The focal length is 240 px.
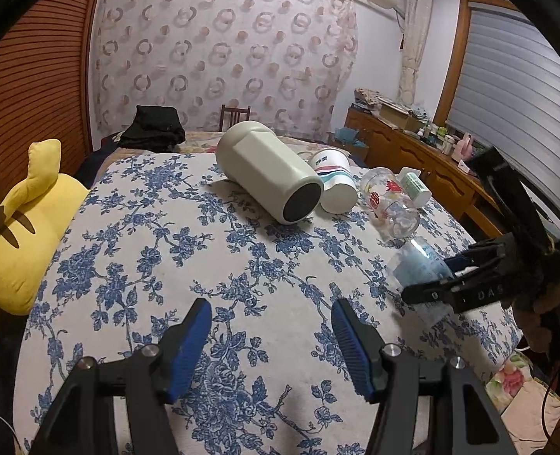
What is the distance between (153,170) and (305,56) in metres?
1.98

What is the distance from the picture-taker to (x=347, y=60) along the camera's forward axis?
1.74 metres

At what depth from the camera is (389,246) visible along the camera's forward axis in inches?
11.23

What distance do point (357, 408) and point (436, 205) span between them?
1.555ft

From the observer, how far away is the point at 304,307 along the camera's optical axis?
190mm

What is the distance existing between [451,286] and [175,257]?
23.9 cm

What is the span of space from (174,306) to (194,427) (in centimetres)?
9.3

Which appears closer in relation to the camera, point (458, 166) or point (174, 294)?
point (174, 294)

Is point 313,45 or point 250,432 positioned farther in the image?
point 313,45

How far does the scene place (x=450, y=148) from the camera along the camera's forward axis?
137.0 centimetres

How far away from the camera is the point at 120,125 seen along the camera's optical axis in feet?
5.16

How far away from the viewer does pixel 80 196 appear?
0.43 meters

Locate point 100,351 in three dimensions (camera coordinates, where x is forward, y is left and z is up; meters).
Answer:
(0.115, 0.127, -0.086)

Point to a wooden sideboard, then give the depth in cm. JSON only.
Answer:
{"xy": [411, 147], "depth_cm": 143.9}

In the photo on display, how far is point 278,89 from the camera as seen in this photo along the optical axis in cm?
182.4

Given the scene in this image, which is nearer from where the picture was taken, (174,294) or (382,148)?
(174,294)

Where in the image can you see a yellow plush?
(23, 224)

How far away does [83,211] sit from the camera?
22.1cm

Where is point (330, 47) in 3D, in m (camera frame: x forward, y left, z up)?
(1.636, -0.458, 1.598)
